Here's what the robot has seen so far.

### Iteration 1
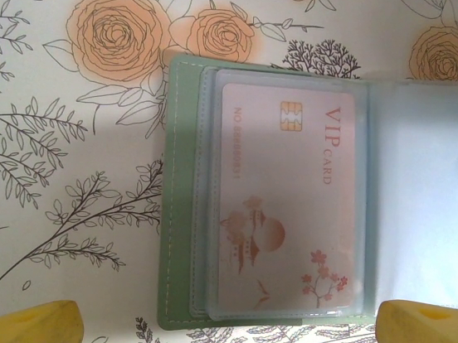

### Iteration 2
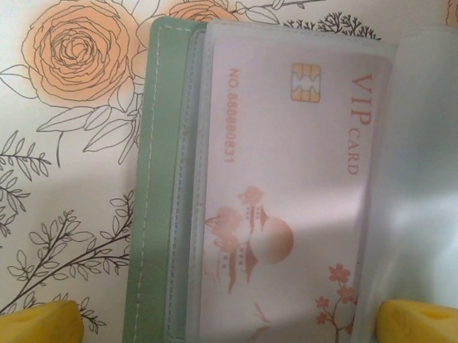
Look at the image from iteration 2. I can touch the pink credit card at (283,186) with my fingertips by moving 1.2 cm to the right, 3.4 cm up and 1.5 cm forward.
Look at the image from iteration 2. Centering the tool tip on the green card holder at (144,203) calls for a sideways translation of 2.9 cm to the left.
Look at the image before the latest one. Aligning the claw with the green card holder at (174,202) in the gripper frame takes 2.5 cm to the left and 1.6 cm up.
